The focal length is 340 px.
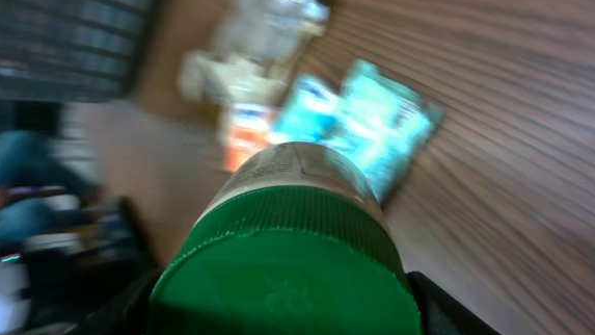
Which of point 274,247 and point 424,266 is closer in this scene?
point 274,247

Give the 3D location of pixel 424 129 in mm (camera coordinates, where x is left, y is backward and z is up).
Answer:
(-89, -236, 27)

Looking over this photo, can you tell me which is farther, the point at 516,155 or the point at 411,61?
the point at 411,61

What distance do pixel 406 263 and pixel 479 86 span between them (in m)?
0.138

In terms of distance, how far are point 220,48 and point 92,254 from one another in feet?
1.048

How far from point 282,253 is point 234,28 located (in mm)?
364

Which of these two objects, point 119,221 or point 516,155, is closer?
point 516,155

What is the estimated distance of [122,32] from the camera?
19.35 inches

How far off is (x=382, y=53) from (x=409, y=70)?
0.030 m

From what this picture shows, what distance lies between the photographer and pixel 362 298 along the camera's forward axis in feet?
0.239

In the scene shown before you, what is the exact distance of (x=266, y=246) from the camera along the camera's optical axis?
7.0cm

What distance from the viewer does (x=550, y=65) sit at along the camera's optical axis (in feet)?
0.676

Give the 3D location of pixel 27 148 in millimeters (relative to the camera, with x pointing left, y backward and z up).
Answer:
(1472, -1802, 105)

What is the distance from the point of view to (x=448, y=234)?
0.790 ft

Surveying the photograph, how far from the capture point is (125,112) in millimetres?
603

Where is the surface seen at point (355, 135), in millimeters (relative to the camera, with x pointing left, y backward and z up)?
(-46, -265, 25)

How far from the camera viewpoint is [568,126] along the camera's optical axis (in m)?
0.199

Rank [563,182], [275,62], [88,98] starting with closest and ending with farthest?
[563,182]
[275,62]
[88,98]

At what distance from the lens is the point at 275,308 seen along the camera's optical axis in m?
0.074

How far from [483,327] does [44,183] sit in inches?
87.88

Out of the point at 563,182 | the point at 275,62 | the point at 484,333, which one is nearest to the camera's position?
the point at 484,333

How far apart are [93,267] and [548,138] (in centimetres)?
49.5

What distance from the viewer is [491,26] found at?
0.228 metres
